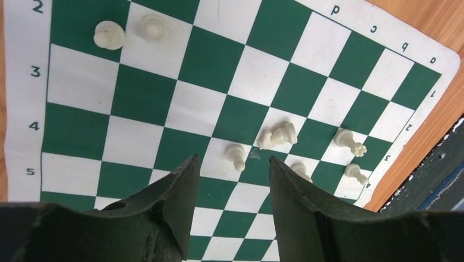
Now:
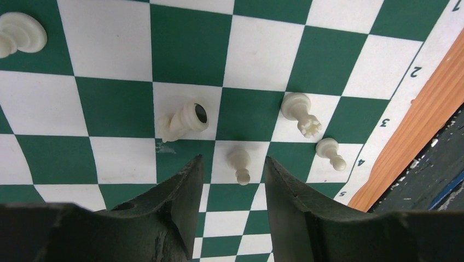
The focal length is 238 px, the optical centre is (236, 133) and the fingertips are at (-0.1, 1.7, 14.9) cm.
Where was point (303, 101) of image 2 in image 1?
[350, 134]
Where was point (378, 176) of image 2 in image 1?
[375, 198]
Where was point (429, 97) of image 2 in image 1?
[412, 145]
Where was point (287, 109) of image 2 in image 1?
[340, 138]
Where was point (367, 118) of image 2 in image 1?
[378, 153]
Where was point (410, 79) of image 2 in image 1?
[405, 131]
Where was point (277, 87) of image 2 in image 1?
[336, 123]
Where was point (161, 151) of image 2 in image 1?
[251, 156]
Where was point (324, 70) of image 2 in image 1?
[363, 117]
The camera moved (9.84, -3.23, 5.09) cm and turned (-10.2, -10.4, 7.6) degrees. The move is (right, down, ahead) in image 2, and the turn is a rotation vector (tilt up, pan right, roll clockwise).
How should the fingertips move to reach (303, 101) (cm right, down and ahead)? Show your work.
Match in image 1: (350, 134)
Lens distortion: small
With the camera's turn undone = (350, 134) rotated by (10.2, 10.4, -7.6) degrees = (408, 68)
Shift in x = 408 - 303 = 105 px
Pixels from centre = 408 - 236 = 172 px
Depth = (focal length * move right - pixels from centre * move ahead) / shift = (238 * 9.84 - 172 * 5.09) / 105 = (2341.92 - 875.48) / 105 = 1466.44 / 105 = 14.0 cm
Right of the camera = (x - centre x) * depth / focal length = (303 - 236) * 14.0 / 238 = 3.9 cm
Down from the camera = (y - centre y) * depth / focal length = (101 - 133) * 14.0 / 238 = -1.9 cm
From the fingertips = (right, down, depth) - fingertips = (3.9, -1.9, 14.0) - (-0.1, 1.7, 14.9) = (4.0, -3.6, -0.9) cm
Between the fingers? no
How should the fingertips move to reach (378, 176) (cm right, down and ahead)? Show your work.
Match in image 1: (375, 198)
Lens distortion: small
With the camera's turn undone = (375, 198) rotated by (10.2, 10.4, -7.6) degrees = (441, 136)
Shift in x = 441 - 378 = 63 px
Pixels from centre = 441 - 236 = 205 px
Depth = (focal length * move right - pixels from centre * move ahead) / shift = (238 * 9.84 - 205 * 5.09) / 63 = (2341.92 - 1043.45) / 63 = 1298.47 / 63 = 20.6 cm
Right of the camera ≈ 12.5 cm
Down from the camera ≈ 3.8 cm
From the fingertips = (right, down, depth) - fingertips = (12.5, 3.8, 20.6) - (-0.1, 1.7, 14.9) = (12.6, 2.1, 5.7) cm
Between the fingers? no
